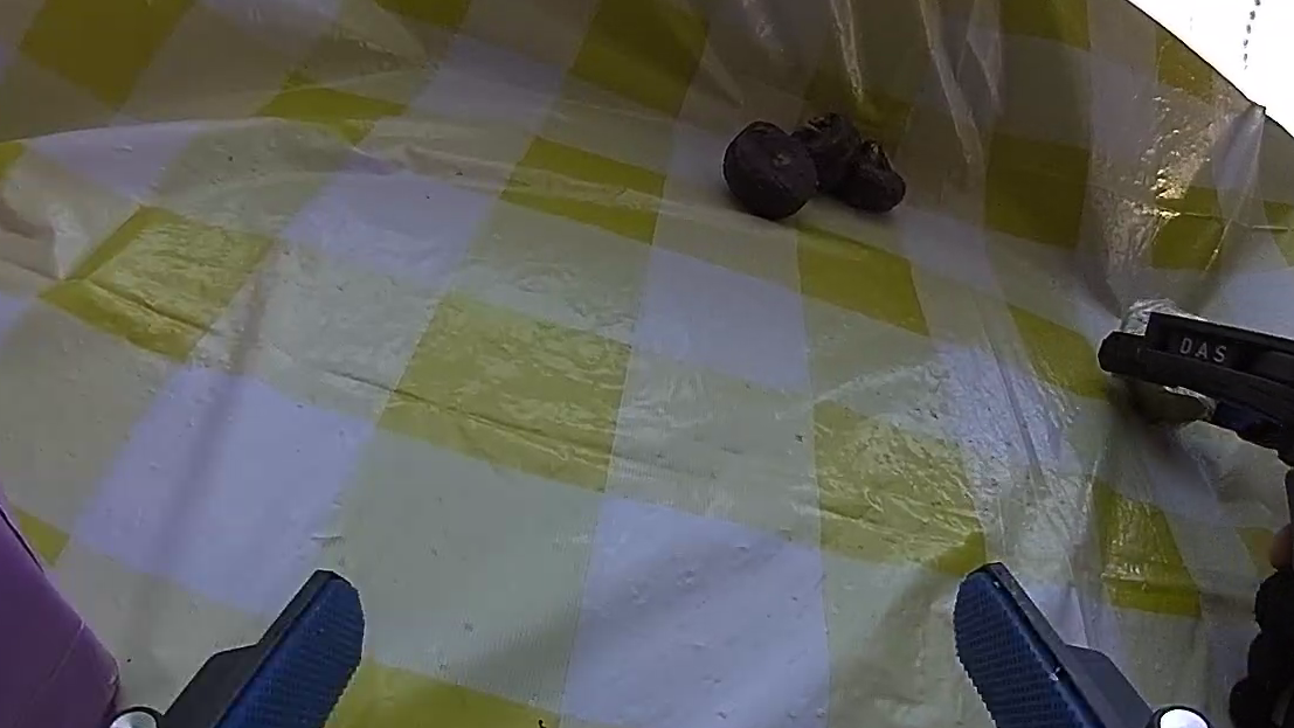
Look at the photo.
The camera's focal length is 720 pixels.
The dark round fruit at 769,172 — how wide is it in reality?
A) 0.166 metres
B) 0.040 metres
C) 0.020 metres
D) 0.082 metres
B)
